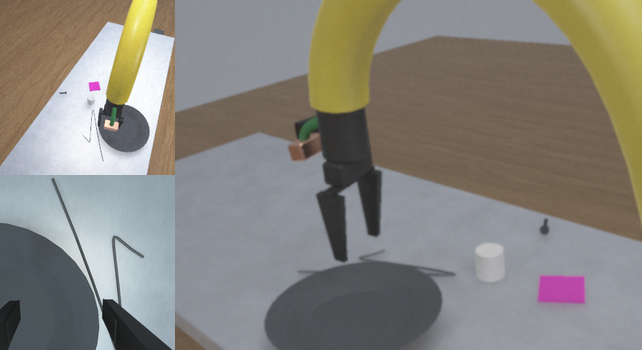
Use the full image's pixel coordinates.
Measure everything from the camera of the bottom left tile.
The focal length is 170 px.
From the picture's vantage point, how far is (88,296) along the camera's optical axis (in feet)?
0.586

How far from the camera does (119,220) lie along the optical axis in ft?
0.640

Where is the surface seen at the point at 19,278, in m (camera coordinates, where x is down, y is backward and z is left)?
(0.018, -0.178, 0.077)

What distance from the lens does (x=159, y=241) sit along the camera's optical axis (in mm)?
208

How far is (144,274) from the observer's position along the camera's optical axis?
0.210m

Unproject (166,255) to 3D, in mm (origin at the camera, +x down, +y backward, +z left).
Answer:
(-8, -212, -91)

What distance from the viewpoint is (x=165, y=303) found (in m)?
0.221

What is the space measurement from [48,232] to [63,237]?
17mm

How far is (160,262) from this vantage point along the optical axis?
21.2cm

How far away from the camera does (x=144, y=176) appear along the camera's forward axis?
19.3 centimetres

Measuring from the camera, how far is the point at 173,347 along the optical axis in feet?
0.764

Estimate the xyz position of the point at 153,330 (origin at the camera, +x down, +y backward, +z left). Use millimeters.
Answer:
(86, -224, -82)

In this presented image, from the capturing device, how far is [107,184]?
0.612 feet
